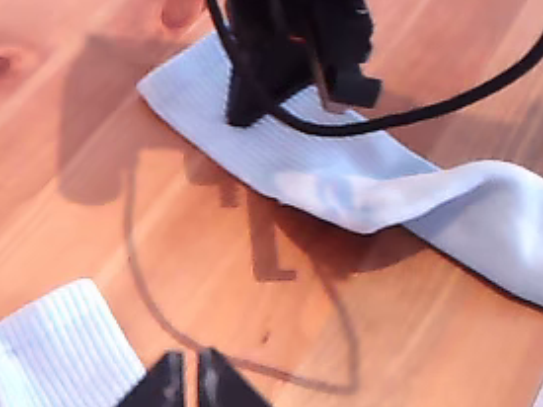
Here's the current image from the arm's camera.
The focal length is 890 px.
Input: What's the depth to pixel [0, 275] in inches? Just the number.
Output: 14.7
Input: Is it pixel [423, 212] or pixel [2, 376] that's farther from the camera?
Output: pixel [423, 212]
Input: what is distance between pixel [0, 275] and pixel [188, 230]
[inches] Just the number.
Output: 3.3
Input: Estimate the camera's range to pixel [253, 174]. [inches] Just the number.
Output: 16.3
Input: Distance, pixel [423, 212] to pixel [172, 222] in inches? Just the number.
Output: 4.3
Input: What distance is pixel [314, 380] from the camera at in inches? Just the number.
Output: 14.5
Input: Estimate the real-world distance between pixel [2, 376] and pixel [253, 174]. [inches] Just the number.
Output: 5.9
